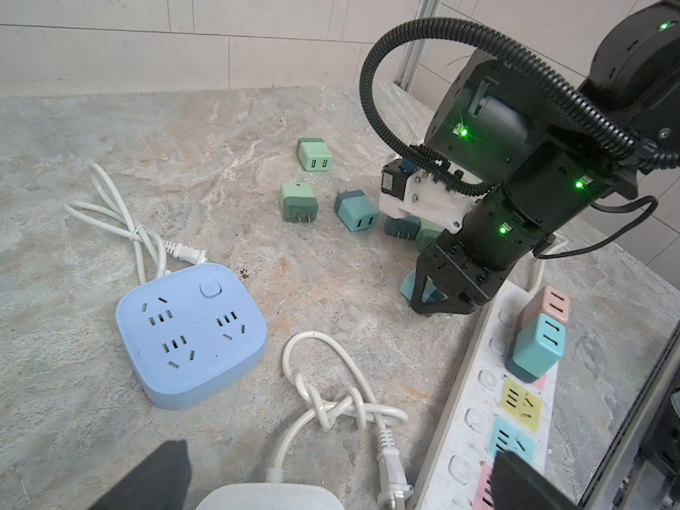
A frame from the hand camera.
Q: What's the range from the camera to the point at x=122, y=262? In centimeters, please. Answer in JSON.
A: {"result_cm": 33.5}
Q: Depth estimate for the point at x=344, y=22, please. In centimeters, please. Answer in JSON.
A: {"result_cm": 72.4}
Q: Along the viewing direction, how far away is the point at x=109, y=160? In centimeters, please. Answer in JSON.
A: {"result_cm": 42.7}
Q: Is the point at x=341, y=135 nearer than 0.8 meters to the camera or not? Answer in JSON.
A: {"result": true}
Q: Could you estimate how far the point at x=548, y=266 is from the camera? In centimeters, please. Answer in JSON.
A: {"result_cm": 50.5}
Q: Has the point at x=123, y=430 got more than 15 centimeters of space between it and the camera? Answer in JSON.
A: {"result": true}
